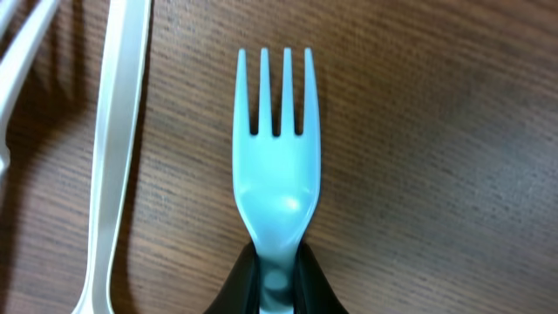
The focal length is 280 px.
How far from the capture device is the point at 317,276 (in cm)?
7.0

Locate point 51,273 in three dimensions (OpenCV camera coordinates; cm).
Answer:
(-8.2, 4.2, 10.1)

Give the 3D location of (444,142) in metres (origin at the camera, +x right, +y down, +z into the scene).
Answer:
(0.049, -0.005, 0.085)

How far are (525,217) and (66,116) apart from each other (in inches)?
5.82

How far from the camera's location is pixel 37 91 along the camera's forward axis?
0.080 metres

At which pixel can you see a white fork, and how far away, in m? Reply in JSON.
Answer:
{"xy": [110, 157], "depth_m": 0.085}

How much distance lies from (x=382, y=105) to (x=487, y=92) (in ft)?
0.099

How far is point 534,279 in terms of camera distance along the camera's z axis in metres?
0.101

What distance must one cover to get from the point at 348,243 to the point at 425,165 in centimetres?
3.6

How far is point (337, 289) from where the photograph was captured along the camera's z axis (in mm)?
103

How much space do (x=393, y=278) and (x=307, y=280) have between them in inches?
1.99

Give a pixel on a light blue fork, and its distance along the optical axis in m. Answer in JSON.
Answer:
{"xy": [278, 166], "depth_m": 0.081}

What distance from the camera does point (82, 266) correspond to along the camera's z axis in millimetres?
100

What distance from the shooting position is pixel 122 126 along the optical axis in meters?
0.082

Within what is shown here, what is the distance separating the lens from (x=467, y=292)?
103 millimetres

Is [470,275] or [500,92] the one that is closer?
[500,92]

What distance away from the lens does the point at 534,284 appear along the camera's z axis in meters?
0.102
